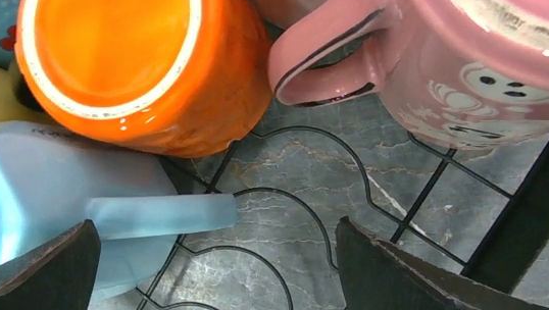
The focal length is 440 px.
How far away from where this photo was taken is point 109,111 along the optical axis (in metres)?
0.145

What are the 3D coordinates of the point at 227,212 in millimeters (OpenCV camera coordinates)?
(-21, 25, 186)

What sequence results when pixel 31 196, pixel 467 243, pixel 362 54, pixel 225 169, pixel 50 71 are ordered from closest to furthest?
pixel 31 196
pixel 50 71
pixel 362 54
pixel 467 243
pixel 225 169

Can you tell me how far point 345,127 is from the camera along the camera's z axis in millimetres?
242

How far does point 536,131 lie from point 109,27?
140 millimetres

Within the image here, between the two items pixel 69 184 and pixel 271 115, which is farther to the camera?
pixel 271 115

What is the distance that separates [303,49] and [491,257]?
11.9 centimetres

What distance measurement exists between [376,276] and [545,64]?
5.9 centimetres

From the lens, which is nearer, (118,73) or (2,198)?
(2,198)

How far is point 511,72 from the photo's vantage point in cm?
10.1

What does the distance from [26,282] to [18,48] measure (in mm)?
104

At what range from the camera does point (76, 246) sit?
0.118 metres

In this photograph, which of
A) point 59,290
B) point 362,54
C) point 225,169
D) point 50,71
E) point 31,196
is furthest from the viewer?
point 225,169

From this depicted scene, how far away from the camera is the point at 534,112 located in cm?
11.8

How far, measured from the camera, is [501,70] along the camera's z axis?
0.101m

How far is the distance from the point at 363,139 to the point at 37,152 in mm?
161

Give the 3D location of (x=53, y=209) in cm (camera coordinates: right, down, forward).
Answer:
(-7.1, 1.7, 13.3)

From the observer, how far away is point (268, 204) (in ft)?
0.804

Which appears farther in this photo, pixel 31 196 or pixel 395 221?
pixel 395 221

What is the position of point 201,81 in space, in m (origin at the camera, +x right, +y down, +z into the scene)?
(-0.025, -0.025, 0.147)

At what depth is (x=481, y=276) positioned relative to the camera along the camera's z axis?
7.41 inches

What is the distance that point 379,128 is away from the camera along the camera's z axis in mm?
239
